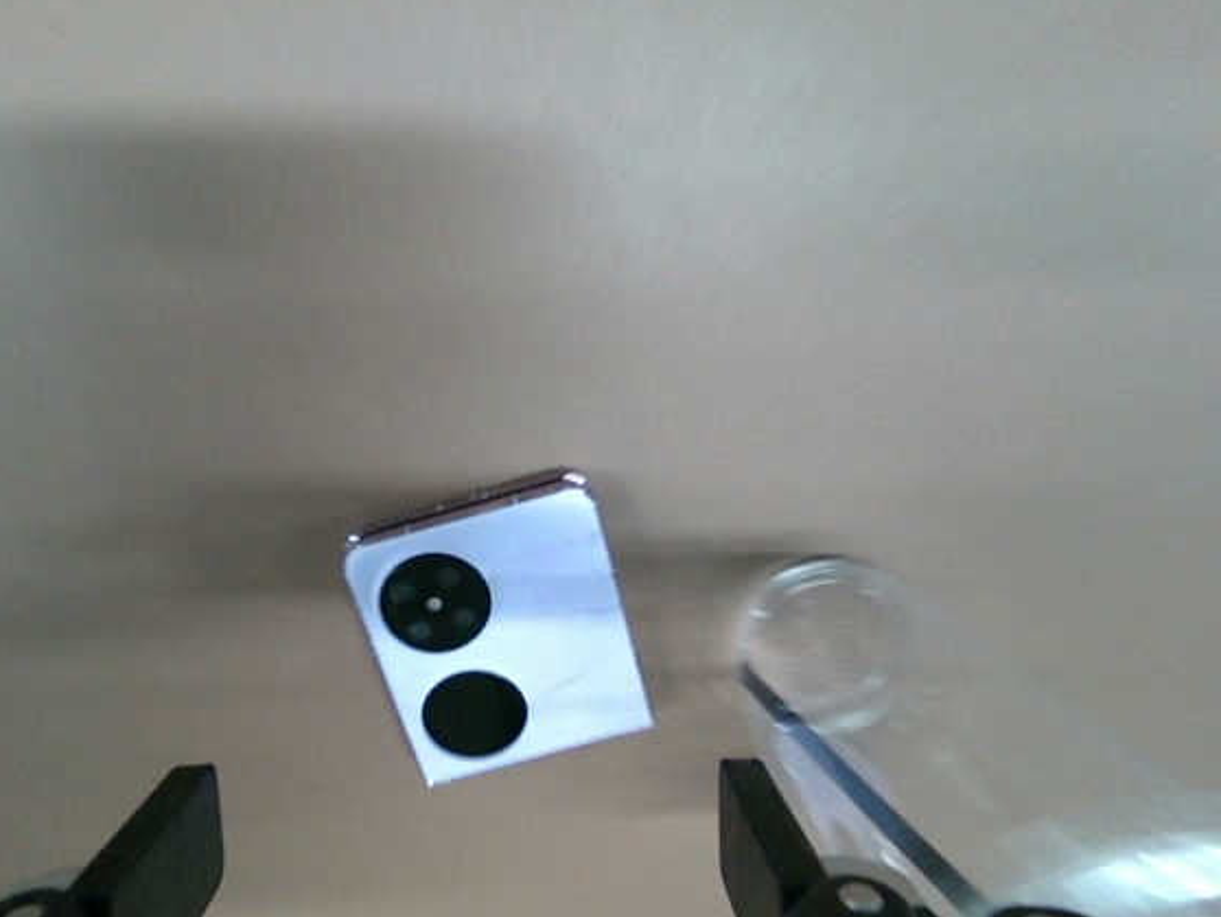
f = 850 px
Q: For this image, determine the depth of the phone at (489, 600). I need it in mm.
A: 249
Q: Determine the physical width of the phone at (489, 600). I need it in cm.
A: 7.5
